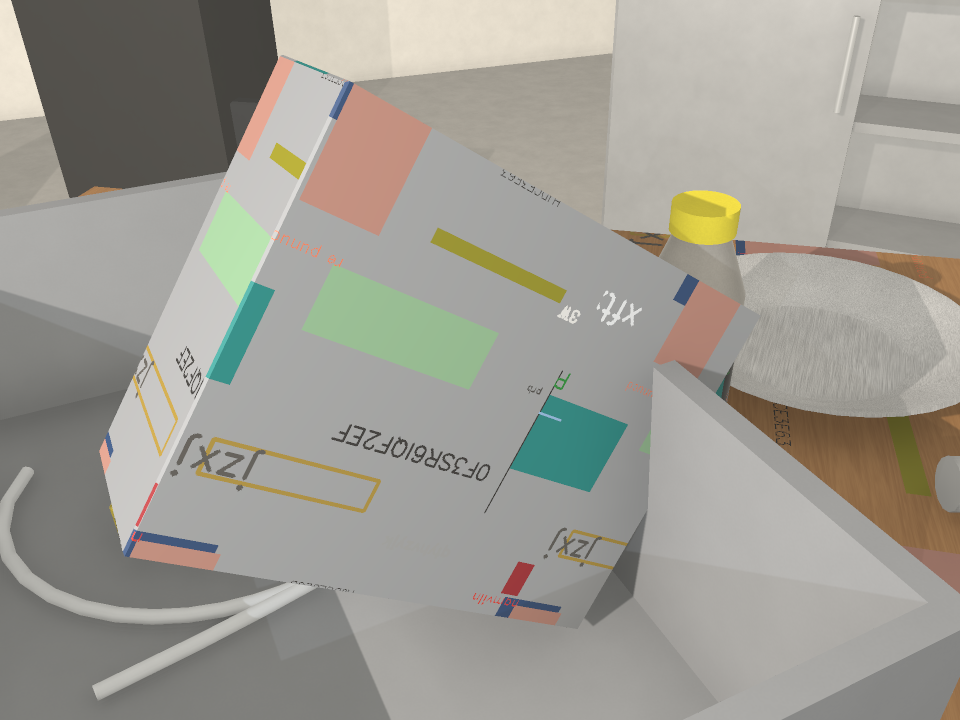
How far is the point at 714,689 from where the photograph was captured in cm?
32.9

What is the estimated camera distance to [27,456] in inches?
18.07

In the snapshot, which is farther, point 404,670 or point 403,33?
point 403,33

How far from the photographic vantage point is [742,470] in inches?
10.94

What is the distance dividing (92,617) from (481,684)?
6.64 inches

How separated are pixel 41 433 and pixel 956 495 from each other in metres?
0.473

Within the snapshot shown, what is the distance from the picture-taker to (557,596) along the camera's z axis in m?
0.337

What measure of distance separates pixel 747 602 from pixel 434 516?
0.111 m

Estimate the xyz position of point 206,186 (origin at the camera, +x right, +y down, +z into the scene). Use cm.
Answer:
(-15.0, -9.5, 47.1)

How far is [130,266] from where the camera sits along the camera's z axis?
0.475m

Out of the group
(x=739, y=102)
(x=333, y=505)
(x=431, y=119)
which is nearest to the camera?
(x=333, y=505)

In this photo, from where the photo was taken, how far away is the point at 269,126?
10.04 inches

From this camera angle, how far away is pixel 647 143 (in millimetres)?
1658

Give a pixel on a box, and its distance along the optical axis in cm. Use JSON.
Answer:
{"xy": [402, 371], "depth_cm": 26.2}

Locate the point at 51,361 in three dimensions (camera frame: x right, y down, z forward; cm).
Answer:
(-24.0, 0.1, 48.2)

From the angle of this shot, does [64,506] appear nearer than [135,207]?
Yes

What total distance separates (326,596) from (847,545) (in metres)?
0.222

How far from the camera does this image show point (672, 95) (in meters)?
1.591
